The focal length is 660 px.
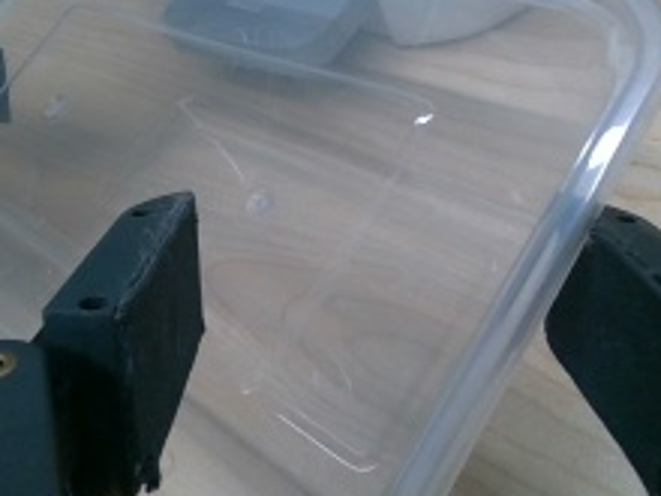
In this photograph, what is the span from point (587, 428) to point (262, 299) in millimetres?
86

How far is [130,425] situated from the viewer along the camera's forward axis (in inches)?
2.90

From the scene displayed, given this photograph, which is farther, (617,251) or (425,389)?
(425,389)

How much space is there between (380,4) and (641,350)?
14.2 centimetres

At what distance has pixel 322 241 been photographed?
0.598 feet

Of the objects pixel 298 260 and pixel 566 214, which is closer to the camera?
pixel 566 214

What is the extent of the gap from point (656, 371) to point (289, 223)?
124mm

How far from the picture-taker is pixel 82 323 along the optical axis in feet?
0.229

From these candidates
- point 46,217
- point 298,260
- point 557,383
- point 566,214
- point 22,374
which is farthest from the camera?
point 46,217

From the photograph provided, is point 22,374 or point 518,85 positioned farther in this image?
point 518,85

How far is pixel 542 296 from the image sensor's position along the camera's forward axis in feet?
0.305

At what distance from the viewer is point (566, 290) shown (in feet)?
0.319

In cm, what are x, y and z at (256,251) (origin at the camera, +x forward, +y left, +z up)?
(18.7, 2.1, -0.1)

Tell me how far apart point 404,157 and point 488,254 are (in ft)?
0.130

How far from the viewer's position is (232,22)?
20.8 cm

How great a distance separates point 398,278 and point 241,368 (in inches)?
1.83

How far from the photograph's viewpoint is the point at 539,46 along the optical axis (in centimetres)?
18.9

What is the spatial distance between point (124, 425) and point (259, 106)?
154mm

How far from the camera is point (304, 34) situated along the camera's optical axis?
0.201m

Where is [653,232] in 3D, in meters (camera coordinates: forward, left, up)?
(0.089, -0.044, 0.002)

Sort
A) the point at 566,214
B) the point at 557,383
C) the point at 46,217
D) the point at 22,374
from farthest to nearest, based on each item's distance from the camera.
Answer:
the point at 46,217 → the point at 557,383 → the point at 566,214 → the point at 22,374

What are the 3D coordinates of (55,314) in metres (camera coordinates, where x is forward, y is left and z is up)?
(0.070, 0.030, -0.007)

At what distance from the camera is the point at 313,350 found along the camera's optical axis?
0.544ft
